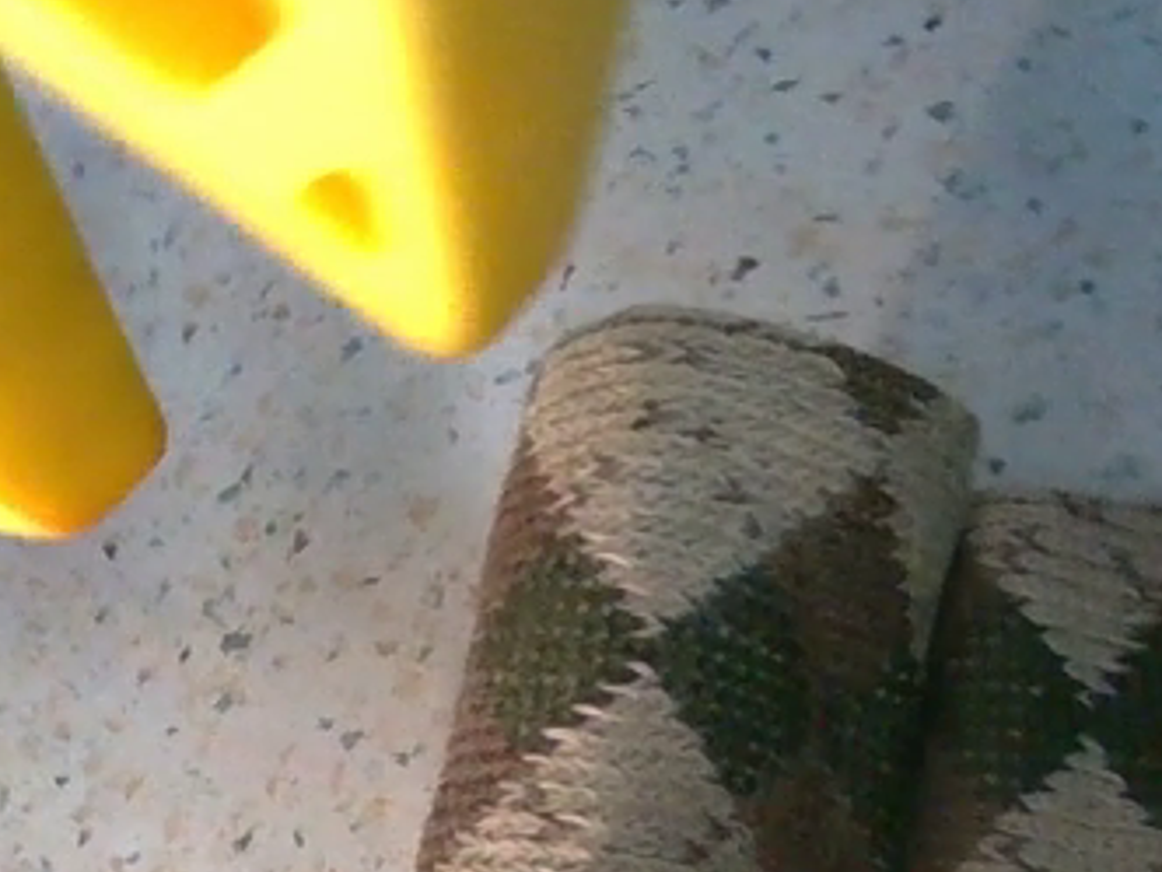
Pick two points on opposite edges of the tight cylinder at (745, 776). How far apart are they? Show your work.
True span ≈ 3.4 cm
Opposite edges: (456, 719), (903, 808)
Span in the image = sqrt((903 - 456)^2 + (808 - 719)^2) = 456 px
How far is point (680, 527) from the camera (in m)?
0.10
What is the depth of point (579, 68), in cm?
7.1
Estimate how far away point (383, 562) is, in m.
0.15
